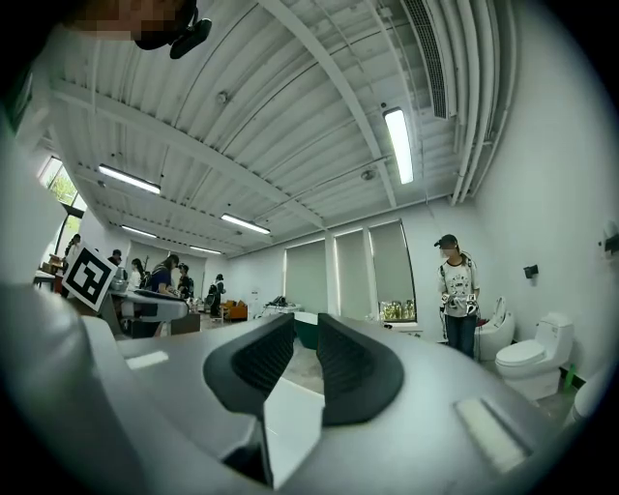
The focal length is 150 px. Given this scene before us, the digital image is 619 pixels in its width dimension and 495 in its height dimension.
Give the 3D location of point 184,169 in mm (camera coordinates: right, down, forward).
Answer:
(-1897, -1134, 1773)

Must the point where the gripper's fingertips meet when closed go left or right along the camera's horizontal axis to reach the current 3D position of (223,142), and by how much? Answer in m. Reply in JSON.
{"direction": "left", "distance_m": 1.011}

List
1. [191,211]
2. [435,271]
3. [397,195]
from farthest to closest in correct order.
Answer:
1. [191,211]
2. [397,195]
3. [435,271]

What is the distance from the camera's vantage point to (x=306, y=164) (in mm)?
1957

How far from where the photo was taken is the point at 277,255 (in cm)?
460.8

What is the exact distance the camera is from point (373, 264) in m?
2.921

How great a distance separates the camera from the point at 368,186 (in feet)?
7.719

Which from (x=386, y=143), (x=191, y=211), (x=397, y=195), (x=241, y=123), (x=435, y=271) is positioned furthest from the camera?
(x=191, y=211)

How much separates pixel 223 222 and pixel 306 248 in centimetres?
228.4

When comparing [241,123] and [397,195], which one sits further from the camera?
[397,195]

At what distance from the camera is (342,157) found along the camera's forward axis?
1.815 meters

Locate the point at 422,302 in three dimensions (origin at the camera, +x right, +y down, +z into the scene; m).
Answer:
(2.124, 1.098, 2.116)

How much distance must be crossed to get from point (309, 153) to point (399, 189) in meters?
1.826

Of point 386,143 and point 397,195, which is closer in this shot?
point 386,143

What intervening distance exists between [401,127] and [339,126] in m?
0.665

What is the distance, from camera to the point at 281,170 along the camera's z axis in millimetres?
2054

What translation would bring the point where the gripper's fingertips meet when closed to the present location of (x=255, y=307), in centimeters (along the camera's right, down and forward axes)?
(-152.5, 202.6, 411.1)

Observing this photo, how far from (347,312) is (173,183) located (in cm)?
432.8

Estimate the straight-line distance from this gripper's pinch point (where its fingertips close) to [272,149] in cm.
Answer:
204.8

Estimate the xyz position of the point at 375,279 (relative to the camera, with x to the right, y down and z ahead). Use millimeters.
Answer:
(1480, 800, 2820)

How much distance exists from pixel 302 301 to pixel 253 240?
246.8 centimetres

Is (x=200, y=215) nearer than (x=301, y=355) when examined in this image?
No

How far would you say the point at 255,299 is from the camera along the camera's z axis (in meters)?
4.411

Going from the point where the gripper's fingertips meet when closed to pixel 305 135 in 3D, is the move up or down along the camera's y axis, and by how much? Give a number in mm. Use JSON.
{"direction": "up", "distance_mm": 1309}

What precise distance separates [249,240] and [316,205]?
2.770 metres

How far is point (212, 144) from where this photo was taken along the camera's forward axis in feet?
4.877

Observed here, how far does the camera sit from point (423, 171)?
1.849 m
